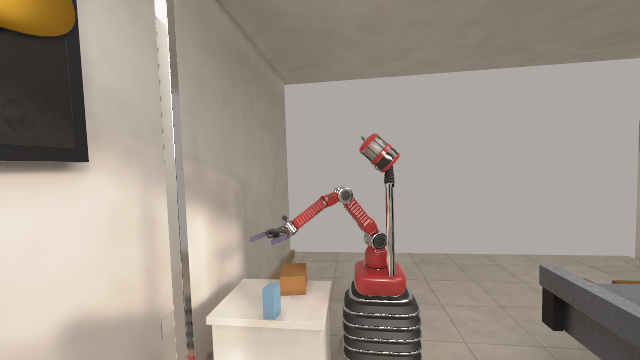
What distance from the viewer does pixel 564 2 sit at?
7.767 ft

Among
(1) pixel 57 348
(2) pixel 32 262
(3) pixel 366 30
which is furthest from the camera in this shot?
(3) pixel 366 30

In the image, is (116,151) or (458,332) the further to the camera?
(458,332)

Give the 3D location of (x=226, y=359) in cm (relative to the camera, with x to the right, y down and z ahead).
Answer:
(-51.2, 98.3, 139.1)

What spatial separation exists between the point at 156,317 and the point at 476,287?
333.8 cm

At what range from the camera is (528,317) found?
2.482m

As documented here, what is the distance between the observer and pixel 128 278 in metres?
1.284

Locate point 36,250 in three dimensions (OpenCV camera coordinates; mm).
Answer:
(-1022, 254, 916)

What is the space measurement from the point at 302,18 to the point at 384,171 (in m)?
1.888

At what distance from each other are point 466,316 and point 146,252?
283.3 cm

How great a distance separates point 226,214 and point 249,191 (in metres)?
0.551

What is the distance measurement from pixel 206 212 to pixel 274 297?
3.231 feet

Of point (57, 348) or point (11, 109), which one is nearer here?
point (11, 109)

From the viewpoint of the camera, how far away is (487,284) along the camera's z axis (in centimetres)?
317.6

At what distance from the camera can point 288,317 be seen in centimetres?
134.7

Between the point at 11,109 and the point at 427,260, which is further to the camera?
the point at 427,260

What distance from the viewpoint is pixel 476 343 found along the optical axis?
2149mm

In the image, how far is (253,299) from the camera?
1.544 meters

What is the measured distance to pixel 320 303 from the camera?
1.475 metres

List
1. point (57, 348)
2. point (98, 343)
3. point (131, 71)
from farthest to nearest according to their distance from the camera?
point (131, 71), point (98, 343), point (57, 348)

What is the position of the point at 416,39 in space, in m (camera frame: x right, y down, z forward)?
(1.133, -1.649, 2.982)

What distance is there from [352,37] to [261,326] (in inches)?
115.35

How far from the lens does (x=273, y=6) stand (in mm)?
2292
